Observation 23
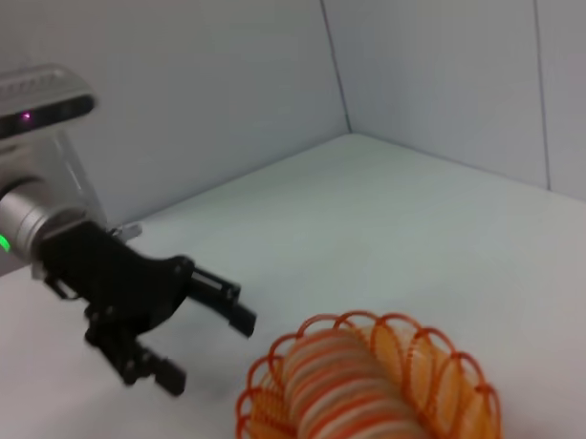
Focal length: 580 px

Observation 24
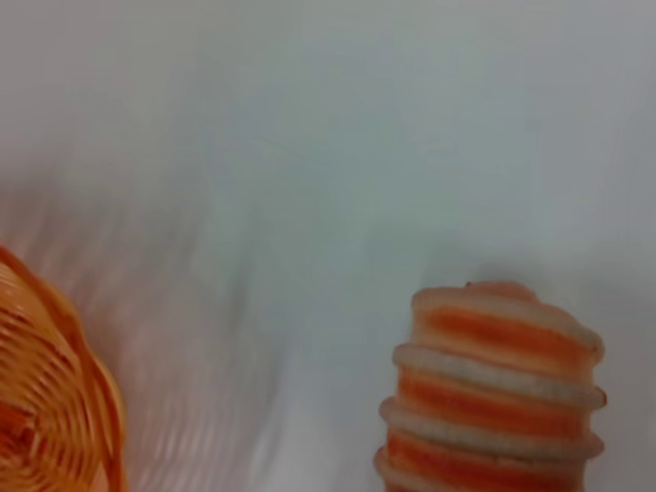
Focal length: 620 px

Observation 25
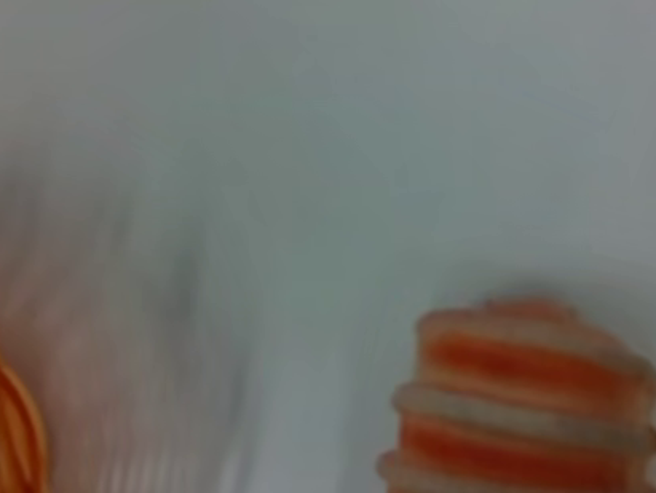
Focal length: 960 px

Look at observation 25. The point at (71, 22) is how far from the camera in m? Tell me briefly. Around 0.290 metres.
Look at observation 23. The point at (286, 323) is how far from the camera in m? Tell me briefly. I'd estimate 0.482 metres.
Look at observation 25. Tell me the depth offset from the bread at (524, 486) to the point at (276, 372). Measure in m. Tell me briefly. My estimate is 0.056 metres.
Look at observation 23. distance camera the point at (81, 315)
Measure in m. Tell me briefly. 0.586 metres.
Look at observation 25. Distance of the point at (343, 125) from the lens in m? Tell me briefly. 0.264 metres, roughly.
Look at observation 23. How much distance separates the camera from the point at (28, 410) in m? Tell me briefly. Roughly 0.467 metres from the viewpoint.
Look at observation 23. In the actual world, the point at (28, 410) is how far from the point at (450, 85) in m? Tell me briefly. Somewhere around 0.510 metres.
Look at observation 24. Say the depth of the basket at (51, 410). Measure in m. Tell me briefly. 0.232 metres or so.
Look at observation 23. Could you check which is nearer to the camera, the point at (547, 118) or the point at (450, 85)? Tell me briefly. The nearer one is the point at (547, 118).
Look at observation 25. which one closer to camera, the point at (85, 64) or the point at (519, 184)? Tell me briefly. Pretty sure it's the point at (519, 184).
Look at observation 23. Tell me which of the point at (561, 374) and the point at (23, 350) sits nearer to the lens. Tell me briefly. Should be the point at (561, 374).
